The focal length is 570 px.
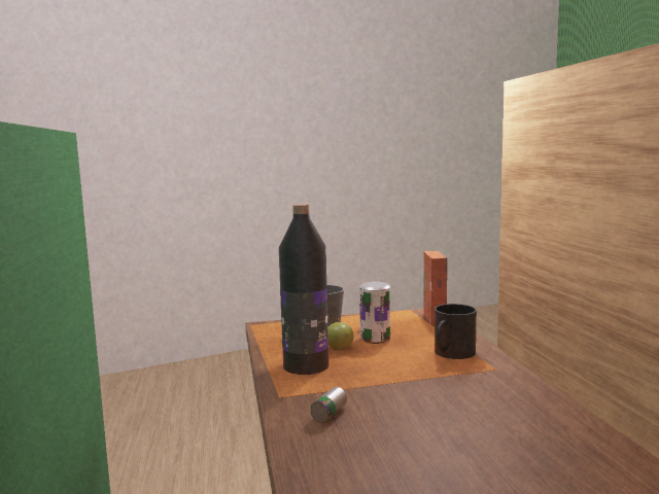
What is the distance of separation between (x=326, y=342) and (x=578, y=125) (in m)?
0.665

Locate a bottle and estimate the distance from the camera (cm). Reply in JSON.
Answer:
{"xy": [304, 295], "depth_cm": 102.9}

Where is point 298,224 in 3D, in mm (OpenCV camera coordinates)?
(-57, -40, 1032)

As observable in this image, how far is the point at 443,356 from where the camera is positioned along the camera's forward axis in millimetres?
1125

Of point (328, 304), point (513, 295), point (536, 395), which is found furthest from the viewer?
point (513, 295)

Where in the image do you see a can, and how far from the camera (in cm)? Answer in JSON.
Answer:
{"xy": [375, 312], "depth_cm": 119.8}

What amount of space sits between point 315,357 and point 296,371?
0.044 metres

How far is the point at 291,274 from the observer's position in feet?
3.368

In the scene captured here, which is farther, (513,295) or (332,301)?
(513,295)

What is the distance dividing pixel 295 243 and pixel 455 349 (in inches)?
14.97

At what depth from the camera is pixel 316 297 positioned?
3.404ft

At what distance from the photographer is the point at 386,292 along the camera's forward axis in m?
1.201

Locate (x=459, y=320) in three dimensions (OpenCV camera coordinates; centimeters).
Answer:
(25.1, 14.2, 110.0)

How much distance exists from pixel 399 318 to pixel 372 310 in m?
0.212

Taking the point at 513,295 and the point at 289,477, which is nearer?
the point at 289,477

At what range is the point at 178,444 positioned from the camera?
103.10 inches

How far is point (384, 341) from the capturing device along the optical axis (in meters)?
1.214

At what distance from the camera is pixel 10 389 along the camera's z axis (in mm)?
801

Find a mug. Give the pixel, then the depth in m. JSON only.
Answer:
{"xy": [455, 330], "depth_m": 1.104}

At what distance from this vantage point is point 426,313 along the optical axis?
1378 millimetres

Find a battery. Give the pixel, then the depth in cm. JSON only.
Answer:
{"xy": [328, 404], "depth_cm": 86.5}
